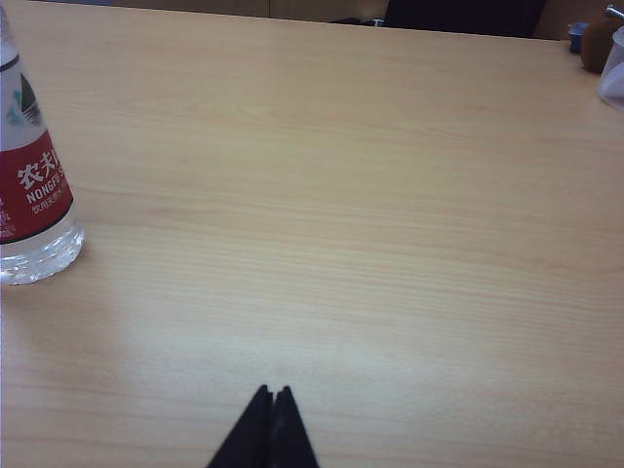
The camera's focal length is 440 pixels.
1. Can you see whether the spot at x=347, y=112 or the spot at x=53, y=188 is farther from the camera? Tell me briefly.
The spot at x=347, y=112.
2. Can you see whether the spot at x=135, y=280 or the spot at x=144, y=89 is farther from the camera? Tell me briefly.
The spot at x=144, y=89.
3. Can you see whether the spot at x=307, y=19 or the spot at x=129, y=349 is farther from the camera? Tell me briefly.
The spot at x=307, y=19.
